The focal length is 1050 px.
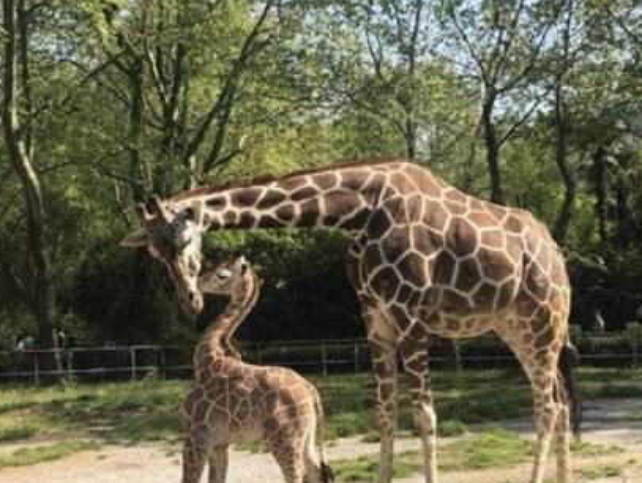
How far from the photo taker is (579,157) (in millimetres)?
34229

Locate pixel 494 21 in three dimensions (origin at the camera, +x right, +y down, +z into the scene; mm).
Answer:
(4149, -5277, 25580)

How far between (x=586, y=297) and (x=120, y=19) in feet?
59.3

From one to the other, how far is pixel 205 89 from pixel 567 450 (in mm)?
25550

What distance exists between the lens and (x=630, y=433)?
14.2 meters

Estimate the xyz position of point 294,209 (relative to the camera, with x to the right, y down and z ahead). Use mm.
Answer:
(-204, -244, 7936)

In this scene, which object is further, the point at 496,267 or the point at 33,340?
the point at 33,340

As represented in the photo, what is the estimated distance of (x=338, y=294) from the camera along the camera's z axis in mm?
31774

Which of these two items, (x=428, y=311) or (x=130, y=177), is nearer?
(x=428, y=311)

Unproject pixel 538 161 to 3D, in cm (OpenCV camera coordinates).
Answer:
(791, -290, 3885)

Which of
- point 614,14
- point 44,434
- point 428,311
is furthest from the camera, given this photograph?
point 614,14

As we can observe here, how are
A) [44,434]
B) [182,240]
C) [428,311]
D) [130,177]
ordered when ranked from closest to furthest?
[182,240] → [428,311] → [44,434] → [130,177]

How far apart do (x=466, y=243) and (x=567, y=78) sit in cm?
1799

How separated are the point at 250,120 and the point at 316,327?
21.5ft

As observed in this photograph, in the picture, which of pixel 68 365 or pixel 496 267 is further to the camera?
pixel 68 365

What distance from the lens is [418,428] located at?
8.36m

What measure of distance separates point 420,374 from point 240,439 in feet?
6.42

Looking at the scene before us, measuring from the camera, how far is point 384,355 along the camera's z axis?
28.0ft

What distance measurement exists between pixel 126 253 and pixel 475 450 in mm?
22163

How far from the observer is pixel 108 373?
2795cm

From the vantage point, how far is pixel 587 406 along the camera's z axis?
58.4ft

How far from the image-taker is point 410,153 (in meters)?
28.9

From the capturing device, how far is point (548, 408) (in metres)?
8.76
